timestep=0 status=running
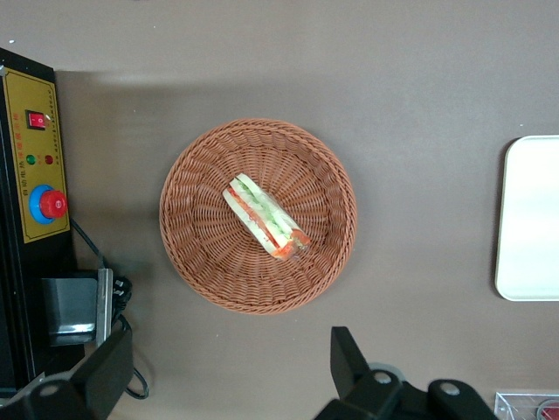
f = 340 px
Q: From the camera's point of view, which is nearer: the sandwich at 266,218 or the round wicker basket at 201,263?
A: the sandwich
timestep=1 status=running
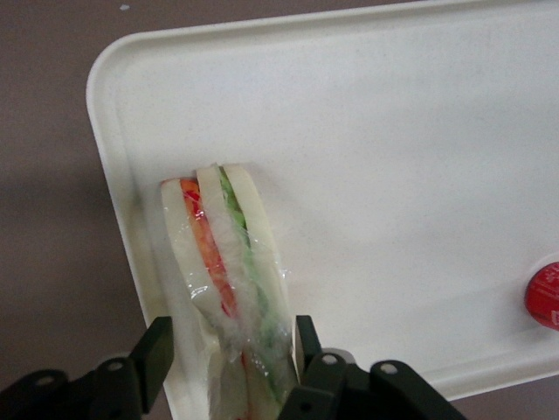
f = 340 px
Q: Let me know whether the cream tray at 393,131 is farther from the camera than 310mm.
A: no
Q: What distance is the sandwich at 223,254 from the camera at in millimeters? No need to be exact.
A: 164mm
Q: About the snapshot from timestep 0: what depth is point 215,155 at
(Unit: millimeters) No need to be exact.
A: 520mm
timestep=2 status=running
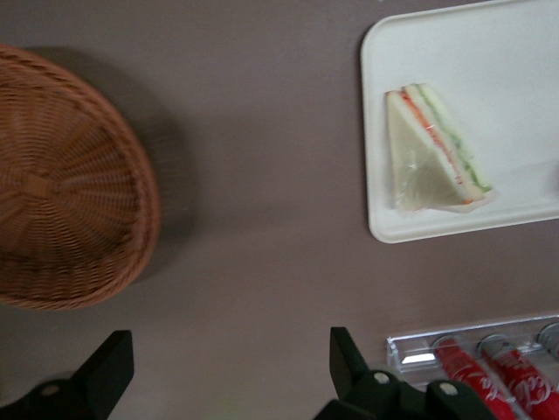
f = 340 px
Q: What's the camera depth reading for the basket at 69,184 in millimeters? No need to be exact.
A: 390mm
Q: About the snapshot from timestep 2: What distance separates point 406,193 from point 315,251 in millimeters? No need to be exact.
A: 140mm
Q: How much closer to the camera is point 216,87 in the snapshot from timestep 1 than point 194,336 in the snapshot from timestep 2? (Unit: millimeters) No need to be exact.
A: 320mm
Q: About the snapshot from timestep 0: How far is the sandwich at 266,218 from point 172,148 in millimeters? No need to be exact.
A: 212mm
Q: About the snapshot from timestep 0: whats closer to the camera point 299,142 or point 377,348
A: point 299,142
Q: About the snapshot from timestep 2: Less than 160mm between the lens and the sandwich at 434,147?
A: no
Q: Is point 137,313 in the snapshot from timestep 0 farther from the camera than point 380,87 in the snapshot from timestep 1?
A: yes
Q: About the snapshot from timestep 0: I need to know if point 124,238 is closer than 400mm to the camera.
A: no
